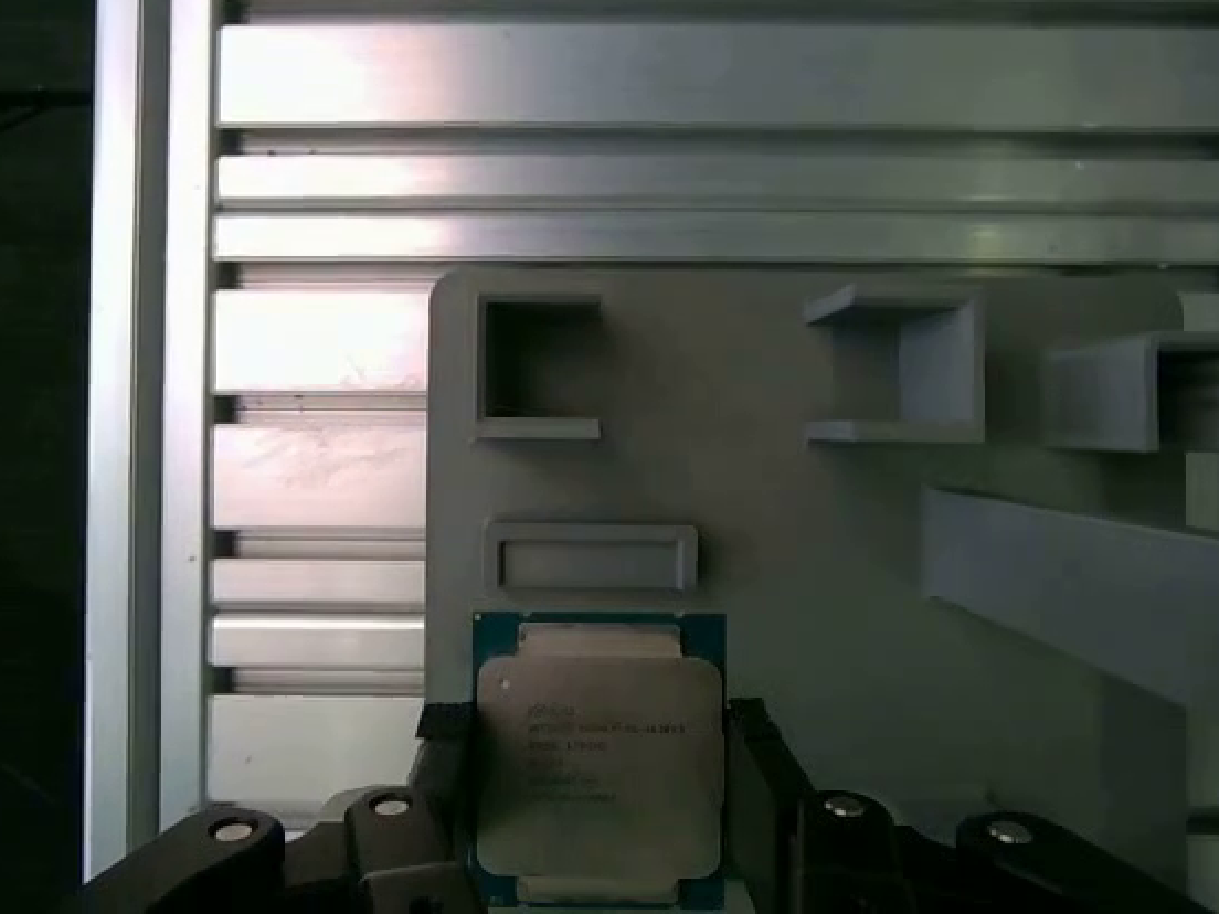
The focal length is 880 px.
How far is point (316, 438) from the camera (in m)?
0.259
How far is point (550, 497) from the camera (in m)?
0.250
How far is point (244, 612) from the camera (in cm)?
25.9
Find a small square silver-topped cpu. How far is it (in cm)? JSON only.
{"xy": [601, 793], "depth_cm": 14.9}
